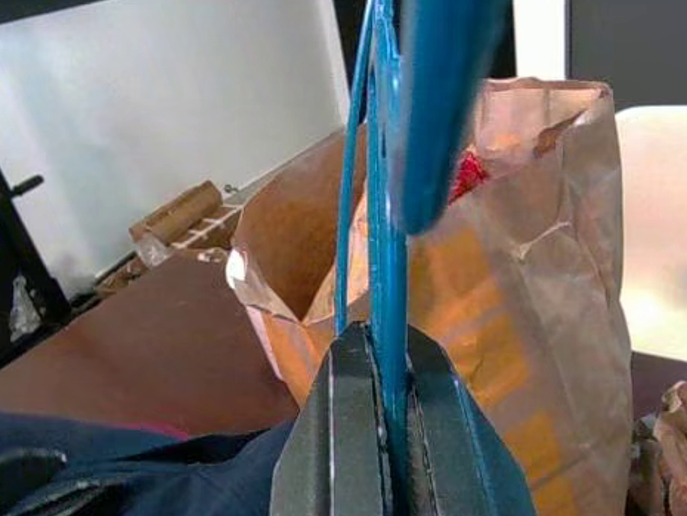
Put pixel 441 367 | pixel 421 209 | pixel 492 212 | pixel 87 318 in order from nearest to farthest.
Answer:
1. pixel 421 209
2. pixel 441 367
3. pixel 492 212
4. pixel 87 318

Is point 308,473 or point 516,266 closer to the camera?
point 308,473

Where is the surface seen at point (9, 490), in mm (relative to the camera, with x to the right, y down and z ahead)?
(-170, 118, 304)

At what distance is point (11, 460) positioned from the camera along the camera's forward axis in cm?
31.0

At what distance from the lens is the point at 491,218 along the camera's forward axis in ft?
0.76

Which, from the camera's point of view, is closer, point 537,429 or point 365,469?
point 365,469

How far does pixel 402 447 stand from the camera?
7.7 cm

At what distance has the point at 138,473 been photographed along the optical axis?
326 mm

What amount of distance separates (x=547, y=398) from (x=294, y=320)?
113 millimetres

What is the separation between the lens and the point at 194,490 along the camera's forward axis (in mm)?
312

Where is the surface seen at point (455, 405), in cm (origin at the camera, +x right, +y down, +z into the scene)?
(1.4, 1.9, 7.9)

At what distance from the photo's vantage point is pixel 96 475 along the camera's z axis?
1.065ft

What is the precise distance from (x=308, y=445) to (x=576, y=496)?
25.0cm

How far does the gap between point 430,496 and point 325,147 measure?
32.3 centimetres

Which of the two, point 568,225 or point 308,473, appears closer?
point 308,473

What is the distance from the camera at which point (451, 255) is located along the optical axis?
0.775ft

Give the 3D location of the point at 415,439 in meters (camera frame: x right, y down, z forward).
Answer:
(0.009, 0.022, 0.075)

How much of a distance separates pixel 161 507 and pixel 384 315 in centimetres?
27.2

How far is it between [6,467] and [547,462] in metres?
0.27

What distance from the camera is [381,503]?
67 mm

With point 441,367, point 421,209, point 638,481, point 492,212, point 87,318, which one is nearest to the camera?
point 421,209

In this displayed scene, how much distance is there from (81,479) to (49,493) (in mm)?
17

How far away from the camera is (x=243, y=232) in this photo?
0.32m
